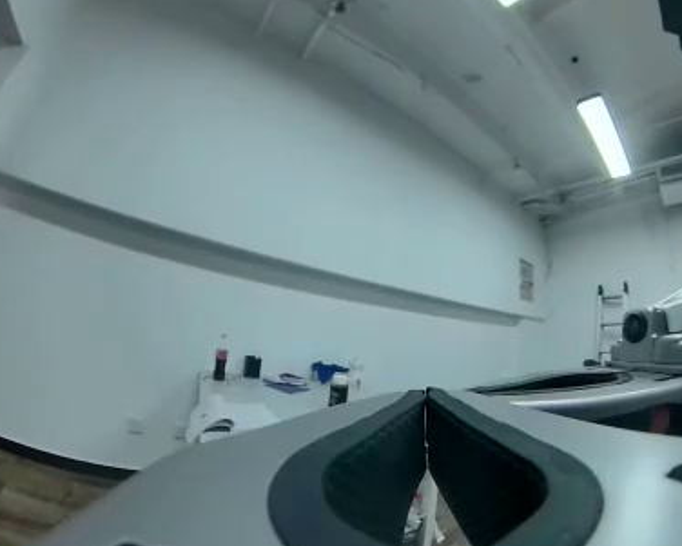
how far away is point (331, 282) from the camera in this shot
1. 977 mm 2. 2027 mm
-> 2
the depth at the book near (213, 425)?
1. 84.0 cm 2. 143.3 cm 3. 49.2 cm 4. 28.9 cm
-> 1
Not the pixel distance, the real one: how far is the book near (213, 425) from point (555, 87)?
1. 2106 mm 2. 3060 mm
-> 2
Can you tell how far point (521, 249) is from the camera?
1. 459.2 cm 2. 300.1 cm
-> 2
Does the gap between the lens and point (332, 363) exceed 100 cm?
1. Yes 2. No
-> 1
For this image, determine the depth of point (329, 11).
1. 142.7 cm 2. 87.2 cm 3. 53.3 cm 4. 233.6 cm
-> 1
